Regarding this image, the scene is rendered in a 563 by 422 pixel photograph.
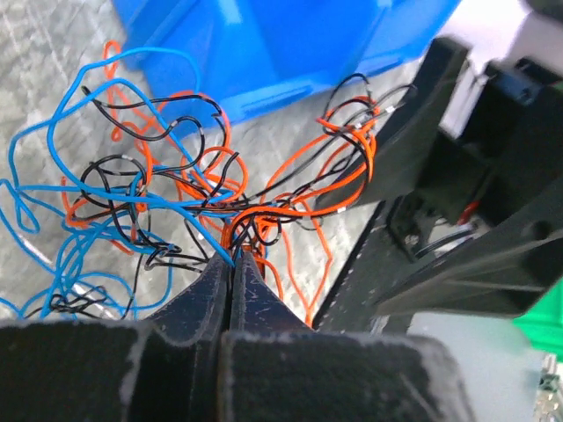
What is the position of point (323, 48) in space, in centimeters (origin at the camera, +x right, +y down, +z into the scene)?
(3.3, -13.0, 30.7)

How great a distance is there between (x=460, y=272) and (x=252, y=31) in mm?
264

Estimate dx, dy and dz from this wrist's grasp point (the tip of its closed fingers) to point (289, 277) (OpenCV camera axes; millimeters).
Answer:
(24, 40, 185)

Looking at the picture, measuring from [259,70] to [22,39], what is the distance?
7.18 inches

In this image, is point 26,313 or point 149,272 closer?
point 26,313

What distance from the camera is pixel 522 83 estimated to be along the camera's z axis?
190mm

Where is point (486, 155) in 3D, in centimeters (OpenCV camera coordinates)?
(11.2, -3.1, 21.6)

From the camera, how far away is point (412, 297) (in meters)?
0.19

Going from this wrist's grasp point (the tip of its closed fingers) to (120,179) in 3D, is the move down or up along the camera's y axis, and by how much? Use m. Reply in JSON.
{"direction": "up", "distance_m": 0.039}

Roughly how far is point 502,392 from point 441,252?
0.27m

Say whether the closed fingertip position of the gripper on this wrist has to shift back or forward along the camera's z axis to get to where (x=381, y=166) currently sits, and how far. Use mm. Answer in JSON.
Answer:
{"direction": "forward", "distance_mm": 87}

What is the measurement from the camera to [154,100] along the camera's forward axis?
0.24 meters

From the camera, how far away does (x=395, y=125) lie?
0.745ft

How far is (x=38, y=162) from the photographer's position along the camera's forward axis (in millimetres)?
213

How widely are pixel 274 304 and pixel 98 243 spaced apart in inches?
7.09

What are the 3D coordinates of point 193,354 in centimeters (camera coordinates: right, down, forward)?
(-1.0, 1.6, 4.3)

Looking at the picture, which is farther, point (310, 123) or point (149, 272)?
point (310, 123)

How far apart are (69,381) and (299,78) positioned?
0.939 ft

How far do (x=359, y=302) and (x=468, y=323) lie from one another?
23.5cm

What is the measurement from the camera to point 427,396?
0.03m

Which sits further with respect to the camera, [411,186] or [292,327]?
[411,186]

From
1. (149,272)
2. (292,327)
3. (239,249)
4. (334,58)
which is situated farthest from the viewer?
(334,58)

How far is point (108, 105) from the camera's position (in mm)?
235

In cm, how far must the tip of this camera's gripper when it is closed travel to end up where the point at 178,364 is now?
10.6

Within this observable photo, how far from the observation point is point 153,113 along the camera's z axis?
0.26 metres

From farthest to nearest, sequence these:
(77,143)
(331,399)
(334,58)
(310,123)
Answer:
(310,123), (334,58), (77,143), (331,399)

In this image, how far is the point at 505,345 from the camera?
606 mm
